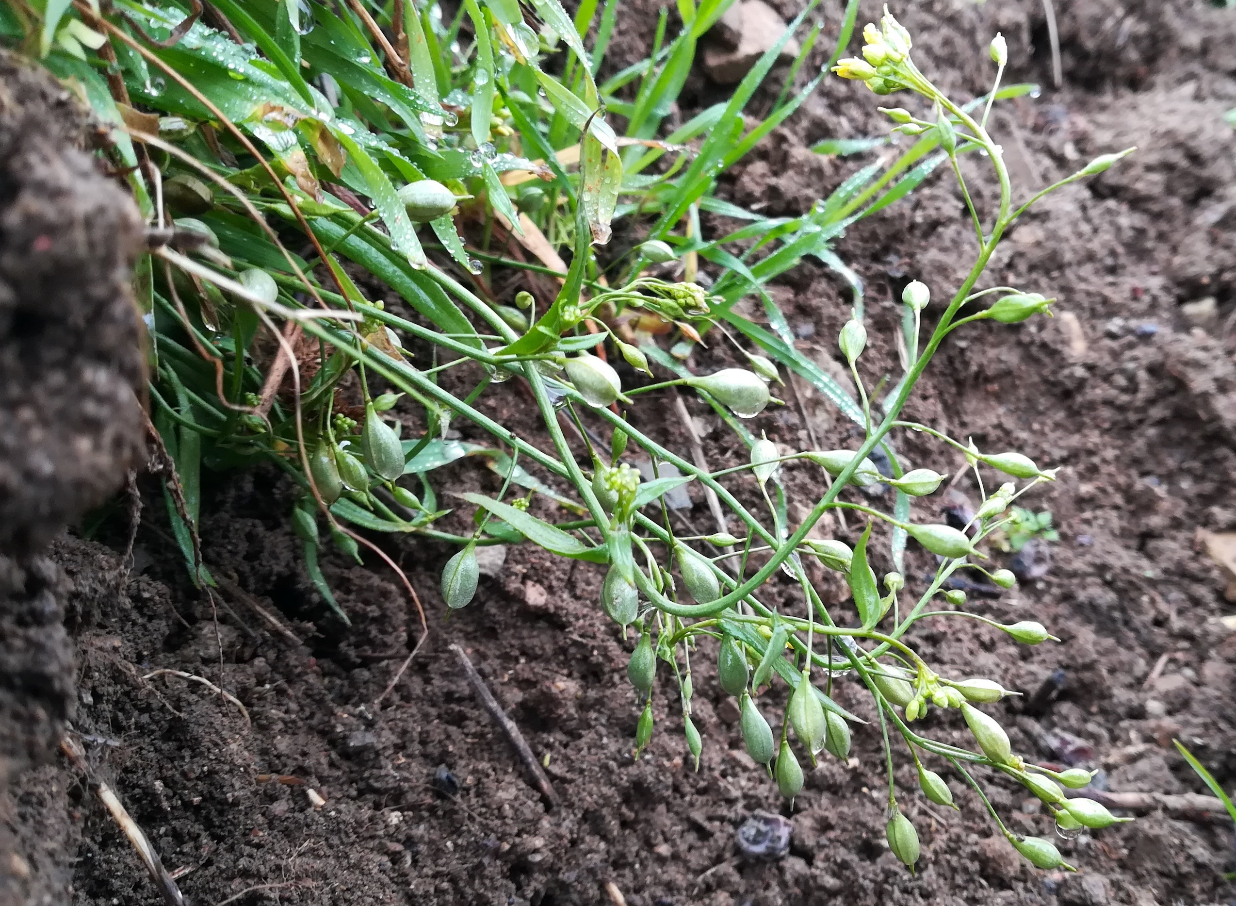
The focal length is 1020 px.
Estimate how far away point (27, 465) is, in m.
0.07
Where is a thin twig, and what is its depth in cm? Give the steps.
Location: (507, 727)
Edges: (451, 644), (558, 806)
Span in pixels = √((558 - 451)² + (806 - 644)²) = 194 px
Actual span ≈ 2.5 cm
Distance from the camera = focal length × actual span / span in pixels = 1020 × 2.5 / 194 = 13.1 cm
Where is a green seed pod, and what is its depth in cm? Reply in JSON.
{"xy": [736, 391], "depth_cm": 11.1}
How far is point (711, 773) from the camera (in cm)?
14.0
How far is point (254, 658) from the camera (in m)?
0.13
